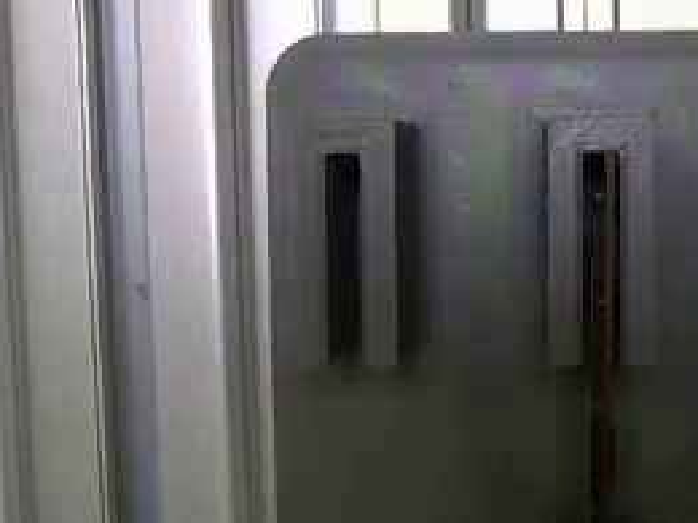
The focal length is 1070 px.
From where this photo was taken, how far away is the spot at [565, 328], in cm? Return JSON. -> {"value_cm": 15.3}
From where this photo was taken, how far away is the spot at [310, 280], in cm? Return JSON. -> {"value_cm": 15.6}
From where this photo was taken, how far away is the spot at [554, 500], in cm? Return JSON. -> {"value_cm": 16.6}
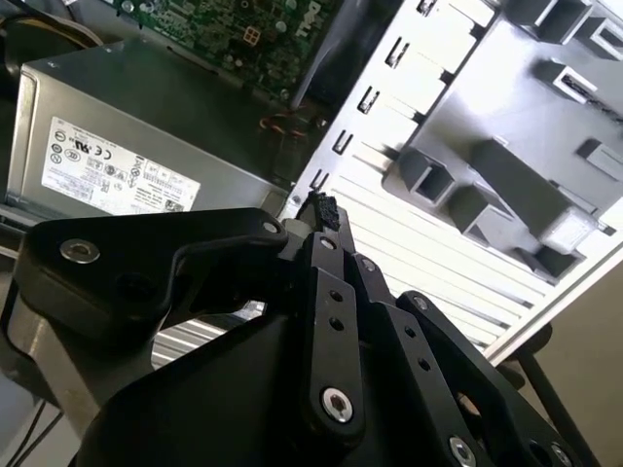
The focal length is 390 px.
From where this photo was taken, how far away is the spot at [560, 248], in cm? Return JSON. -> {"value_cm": 24.5}
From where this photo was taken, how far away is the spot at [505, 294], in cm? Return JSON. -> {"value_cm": 45.7}
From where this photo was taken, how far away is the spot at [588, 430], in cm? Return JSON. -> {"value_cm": 207.1}
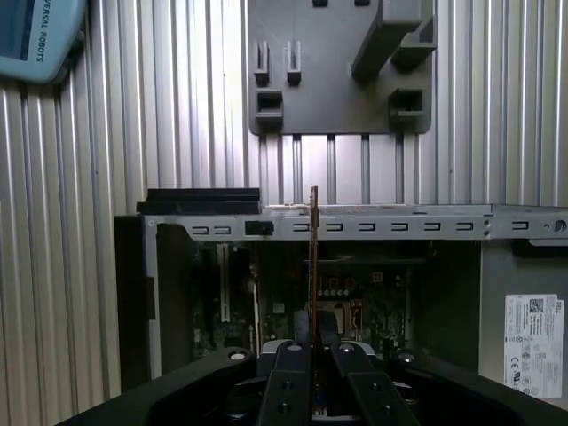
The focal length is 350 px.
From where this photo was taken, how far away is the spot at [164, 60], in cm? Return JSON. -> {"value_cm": 39.8}
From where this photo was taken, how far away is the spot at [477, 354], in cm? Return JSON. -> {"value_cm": 25.9}
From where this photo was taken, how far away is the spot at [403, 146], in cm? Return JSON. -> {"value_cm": 40.1}
